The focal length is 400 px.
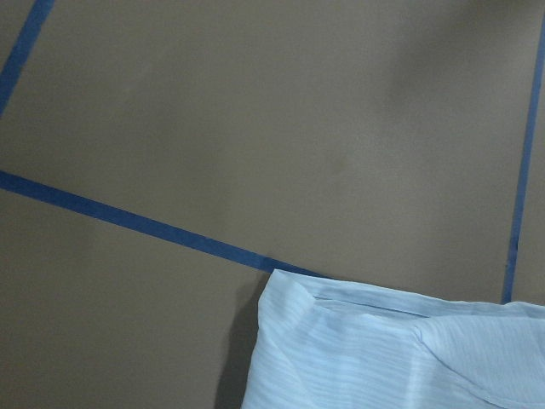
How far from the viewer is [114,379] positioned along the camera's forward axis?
9.24 inches

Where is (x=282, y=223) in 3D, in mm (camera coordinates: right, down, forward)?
(7, 12, 280)

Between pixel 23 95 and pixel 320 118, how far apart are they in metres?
0.20

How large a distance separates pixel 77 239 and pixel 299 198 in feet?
0.48

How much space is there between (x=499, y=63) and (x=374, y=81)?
137 mm

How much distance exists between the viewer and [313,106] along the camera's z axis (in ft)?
0.99

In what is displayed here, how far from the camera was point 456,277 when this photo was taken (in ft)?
1.04

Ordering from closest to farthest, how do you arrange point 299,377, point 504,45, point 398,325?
point 299,377 → point 398,325 → point 504,45

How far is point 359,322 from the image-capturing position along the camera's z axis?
0.27 metres

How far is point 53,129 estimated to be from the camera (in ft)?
0.80

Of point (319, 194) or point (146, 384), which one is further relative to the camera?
point (319, 194)

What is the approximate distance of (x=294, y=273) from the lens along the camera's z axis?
270 mm

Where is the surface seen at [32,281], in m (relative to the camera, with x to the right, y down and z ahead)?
(-0.139, 0.043, 0.228)

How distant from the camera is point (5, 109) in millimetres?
238

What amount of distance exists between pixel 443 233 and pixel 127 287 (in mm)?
241

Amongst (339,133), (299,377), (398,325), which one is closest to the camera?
(299,377)

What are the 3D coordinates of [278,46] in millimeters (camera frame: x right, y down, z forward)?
(5, -121, 298)

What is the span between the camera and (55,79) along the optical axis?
24.9cm

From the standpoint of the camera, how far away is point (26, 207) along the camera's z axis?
0.23 m

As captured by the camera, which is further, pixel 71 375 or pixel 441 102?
pixel 441 102

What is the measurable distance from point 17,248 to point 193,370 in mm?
127

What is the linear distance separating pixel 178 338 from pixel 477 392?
0.738ft

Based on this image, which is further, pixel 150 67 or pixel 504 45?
pixel 504 45
